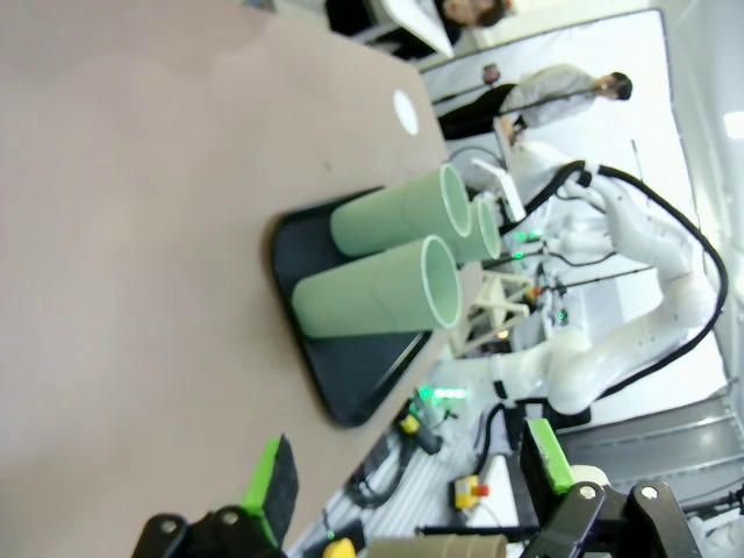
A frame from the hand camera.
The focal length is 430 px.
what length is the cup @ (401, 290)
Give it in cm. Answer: Approx. 17.1 cm
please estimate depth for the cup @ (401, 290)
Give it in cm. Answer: Approx. 36.7 cm
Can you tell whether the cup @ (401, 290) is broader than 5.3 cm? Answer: Yes
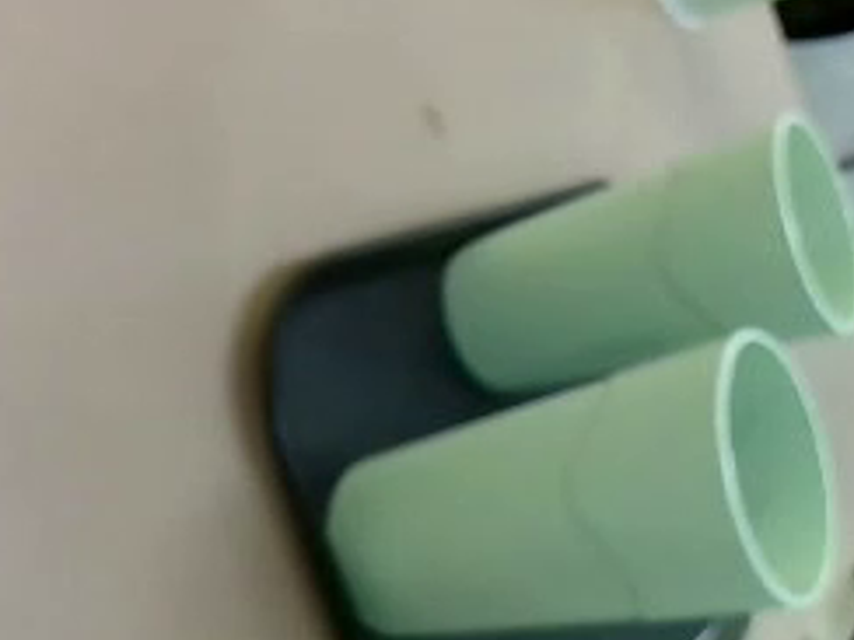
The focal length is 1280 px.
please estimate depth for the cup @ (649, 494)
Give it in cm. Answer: Approx. 36.9 cm
